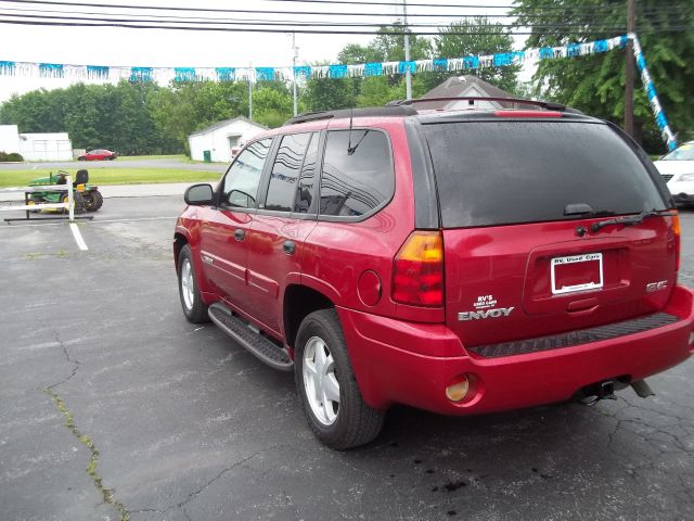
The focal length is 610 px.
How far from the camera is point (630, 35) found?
20703 millimetres

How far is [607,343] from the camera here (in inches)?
111

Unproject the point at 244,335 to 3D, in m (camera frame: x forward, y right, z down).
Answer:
(4.36, -0.73, 0.54)

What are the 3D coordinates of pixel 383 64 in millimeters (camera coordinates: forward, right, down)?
(23688, 1408, -7587)

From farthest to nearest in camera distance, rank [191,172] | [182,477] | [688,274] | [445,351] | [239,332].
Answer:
[191,172] → [688,274] → [239,332] → [182,477] → [445,351]

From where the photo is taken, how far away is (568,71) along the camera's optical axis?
2569cm

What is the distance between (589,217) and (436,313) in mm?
909

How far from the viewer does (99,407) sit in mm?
3975

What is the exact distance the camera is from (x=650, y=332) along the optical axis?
2.97m

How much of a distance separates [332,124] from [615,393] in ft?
8.32

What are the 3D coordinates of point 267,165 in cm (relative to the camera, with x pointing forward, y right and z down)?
(423, -55, -66)

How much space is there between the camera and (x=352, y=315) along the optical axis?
2945 millimetres

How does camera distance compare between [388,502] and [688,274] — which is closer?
[388,502]

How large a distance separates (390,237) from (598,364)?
111cm

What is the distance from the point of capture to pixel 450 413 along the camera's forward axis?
268 centimetres

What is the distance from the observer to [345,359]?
3.06m

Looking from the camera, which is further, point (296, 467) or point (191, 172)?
point (191, 172)

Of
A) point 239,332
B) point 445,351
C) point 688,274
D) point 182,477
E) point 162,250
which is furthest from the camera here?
point 162,250

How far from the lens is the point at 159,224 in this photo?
14508 millimetres

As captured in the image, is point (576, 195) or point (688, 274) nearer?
point (576, 195)

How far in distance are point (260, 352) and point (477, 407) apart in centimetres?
176

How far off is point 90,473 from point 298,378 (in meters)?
1.19

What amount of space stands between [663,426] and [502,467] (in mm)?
1119
